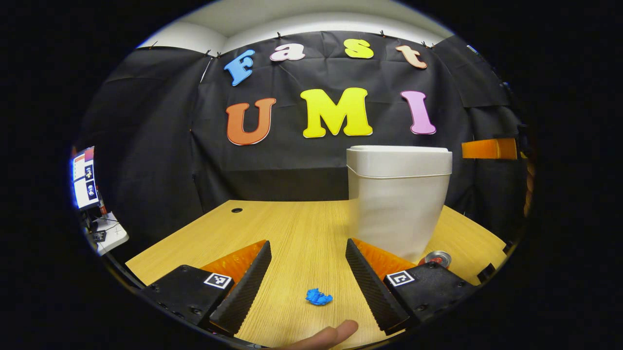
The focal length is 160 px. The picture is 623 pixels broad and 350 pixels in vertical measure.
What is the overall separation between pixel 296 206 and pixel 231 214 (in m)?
0.278

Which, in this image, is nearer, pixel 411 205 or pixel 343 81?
pixel 411 205

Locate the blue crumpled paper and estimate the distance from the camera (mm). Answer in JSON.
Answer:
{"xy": [319, 296], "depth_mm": 211}

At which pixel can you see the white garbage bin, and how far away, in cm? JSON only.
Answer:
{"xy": [398, 204], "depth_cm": 21.5}

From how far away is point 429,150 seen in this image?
0.599 feet

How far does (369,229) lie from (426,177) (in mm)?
138

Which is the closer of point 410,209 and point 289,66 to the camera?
point 410,209

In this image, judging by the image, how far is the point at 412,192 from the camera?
0.205 m

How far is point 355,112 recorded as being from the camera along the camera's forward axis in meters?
0.668

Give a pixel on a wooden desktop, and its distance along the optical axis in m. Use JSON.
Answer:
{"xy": [302, 228], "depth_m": 0.478}

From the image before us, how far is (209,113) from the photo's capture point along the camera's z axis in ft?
2.282

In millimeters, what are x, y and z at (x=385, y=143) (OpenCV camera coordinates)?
(378, -209, 690)

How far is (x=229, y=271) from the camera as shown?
81 mm

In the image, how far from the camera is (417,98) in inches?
22.67

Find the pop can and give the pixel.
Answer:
(438, 257)

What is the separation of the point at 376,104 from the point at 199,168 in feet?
3.481

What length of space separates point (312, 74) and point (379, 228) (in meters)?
0.849

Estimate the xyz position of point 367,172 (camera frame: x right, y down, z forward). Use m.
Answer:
(0.084, -0.012, 0.213)

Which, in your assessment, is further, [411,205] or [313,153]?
[313,153]

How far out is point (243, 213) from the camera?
1.932 feet

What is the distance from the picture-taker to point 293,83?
66.8cm
